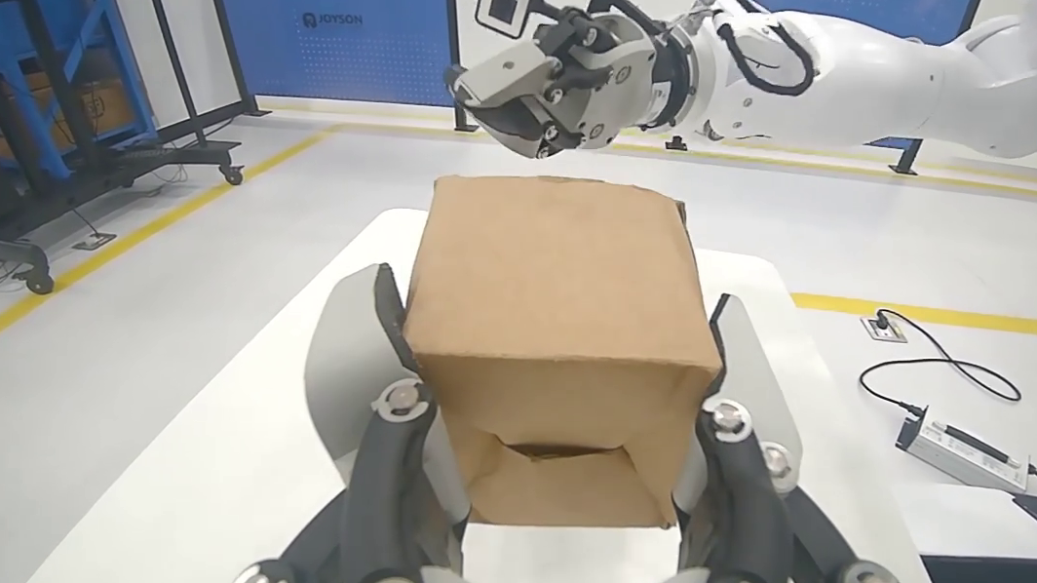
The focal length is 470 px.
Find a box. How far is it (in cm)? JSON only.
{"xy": [560, 337], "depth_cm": 9.5}
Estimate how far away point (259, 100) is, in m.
3.261
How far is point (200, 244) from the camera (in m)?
1.761
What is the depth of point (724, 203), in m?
2.413
